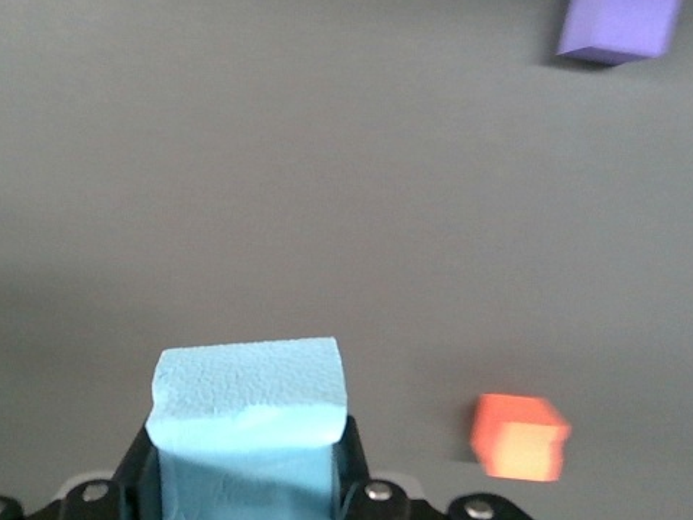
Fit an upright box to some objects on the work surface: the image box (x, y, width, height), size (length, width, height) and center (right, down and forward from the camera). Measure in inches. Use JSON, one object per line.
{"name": "orange cube", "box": [472, 394, 98, 88], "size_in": [3.0, 2.6, 2.4], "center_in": [6.9, 7.0, 23.9]}

